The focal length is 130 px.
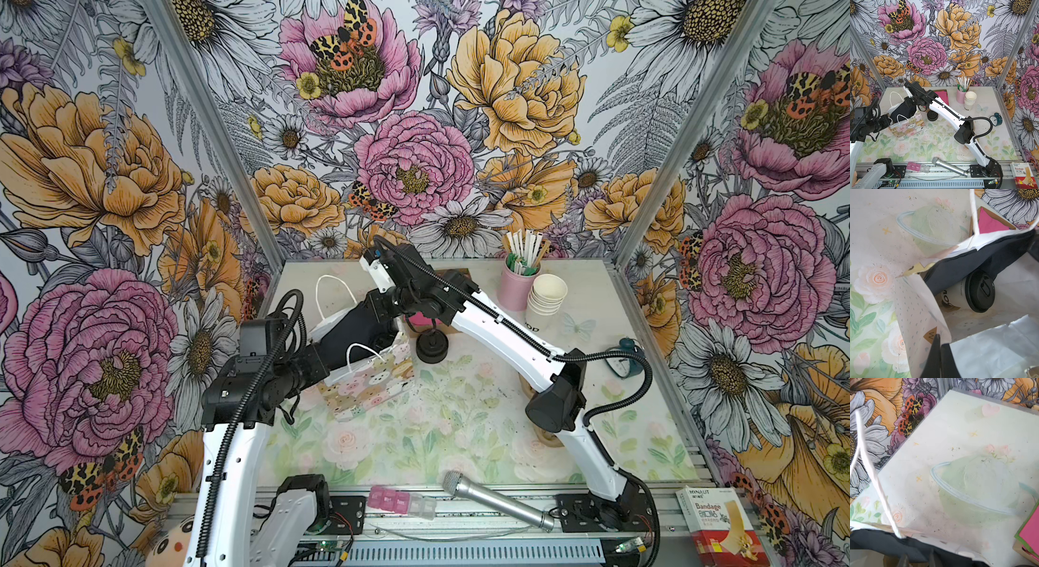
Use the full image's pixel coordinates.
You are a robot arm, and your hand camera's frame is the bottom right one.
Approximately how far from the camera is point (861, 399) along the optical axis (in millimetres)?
341

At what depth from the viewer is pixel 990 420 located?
446 mm

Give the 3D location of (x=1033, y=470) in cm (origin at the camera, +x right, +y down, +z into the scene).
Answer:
(20.8, -0.3, 36.5)

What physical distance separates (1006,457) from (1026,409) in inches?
6.44

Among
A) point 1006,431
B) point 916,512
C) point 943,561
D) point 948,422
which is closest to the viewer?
point 943,561

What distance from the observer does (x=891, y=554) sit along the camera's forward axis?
11.6 cm

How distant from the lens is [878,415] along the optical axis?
1.311ft

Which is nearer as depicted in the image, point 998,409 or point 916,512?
point 916,512

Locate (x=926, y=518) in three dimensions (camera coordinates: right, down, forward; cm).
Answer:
(-5.1, 12.0, 34.7)

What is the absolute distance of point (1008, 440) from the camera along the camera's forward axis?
1.340 ft

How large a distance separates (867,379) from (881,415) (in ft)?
0.312

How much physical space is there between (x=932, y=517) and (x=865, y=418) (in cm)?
34.2

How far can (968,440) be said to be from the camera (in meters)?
0.432

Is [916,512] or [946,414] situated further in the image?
[946,414]

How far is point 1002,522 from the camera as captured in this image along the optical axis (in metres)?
0.322

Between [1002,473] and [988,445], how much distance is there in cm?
8.7

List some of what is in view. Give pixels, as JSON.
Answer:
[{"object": "black napkin", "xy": [877, 541]}]

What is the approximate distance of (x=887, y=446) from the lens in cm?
48.1
